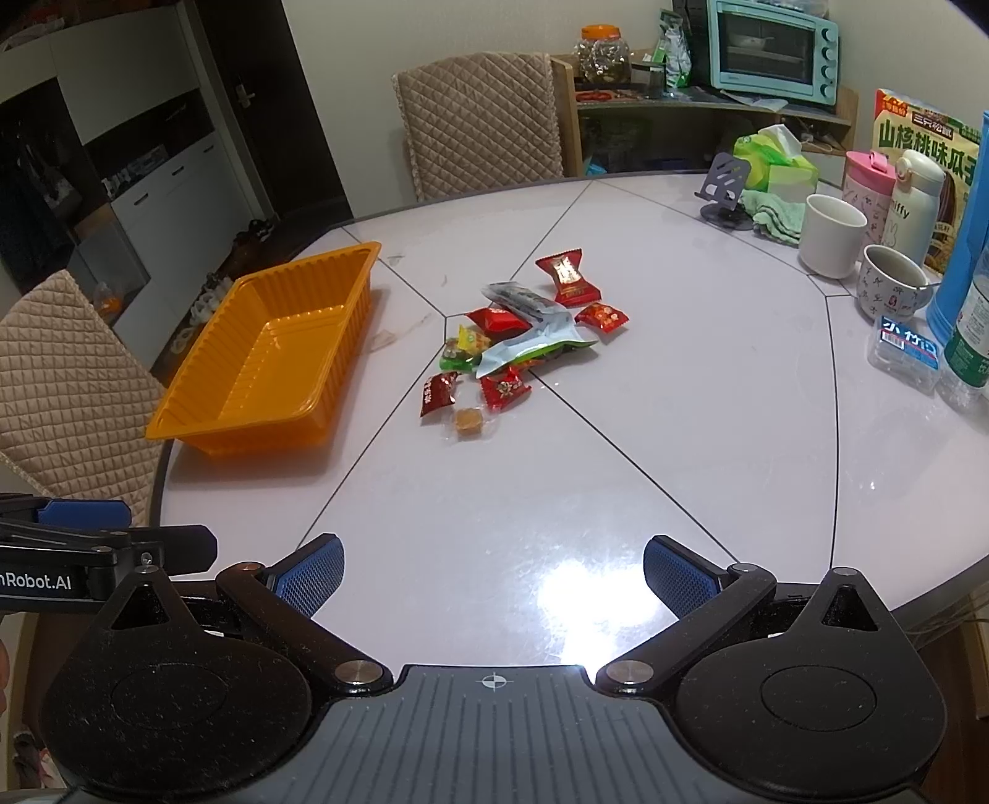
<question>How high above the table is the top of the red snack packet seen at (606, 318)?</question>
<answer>approximately 2.2 cm</answer>
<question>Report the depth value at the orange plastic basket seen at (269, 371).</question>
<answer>approximately 48.7 cm</answer>
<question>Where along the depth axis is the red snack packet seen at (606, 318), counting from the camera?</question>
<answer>approximately 41.9 cm</answer>
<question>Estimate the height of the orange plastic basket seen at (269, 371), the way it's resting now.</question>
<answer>approximately 6.9 cm</answer>
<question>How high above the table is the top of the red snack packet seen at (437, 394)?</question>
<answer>approximately 1.7 cm</answer>
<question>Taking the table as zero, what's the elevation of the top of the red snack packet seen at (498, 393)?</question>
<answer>approximately 2.5 cm</answer>
